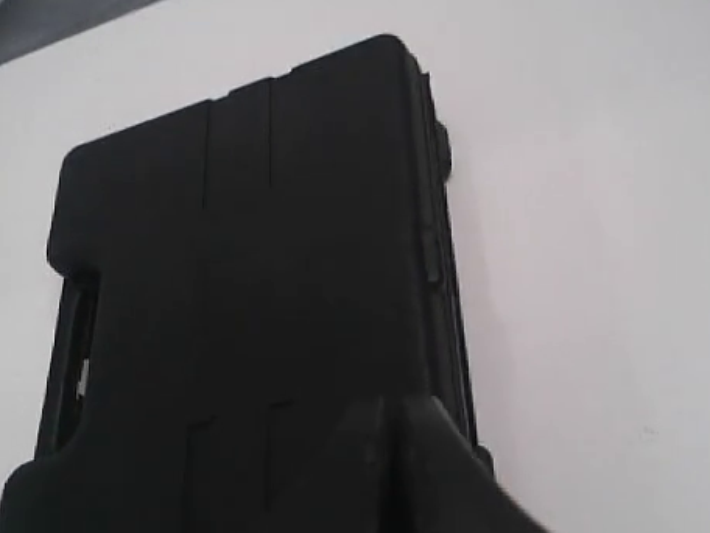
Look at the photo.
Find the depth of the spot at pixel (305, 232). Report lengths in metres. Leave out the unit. 0.353
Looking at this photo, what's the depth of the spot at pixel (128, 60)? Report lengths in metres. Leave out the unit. 0.573
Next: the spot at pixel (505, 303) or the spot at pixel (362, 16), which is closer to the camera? spot at pixel (505, 303)
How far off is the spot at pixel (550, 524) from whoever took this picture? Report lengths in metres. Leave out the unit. 0.306
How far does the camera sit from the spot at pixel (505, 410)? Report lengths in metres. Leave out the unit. 0.335
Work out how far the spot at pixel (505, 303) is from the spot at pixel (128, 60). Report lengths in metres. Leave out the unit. 0.360
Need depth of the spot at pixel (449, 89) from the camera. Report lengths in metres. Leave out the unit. 0.434
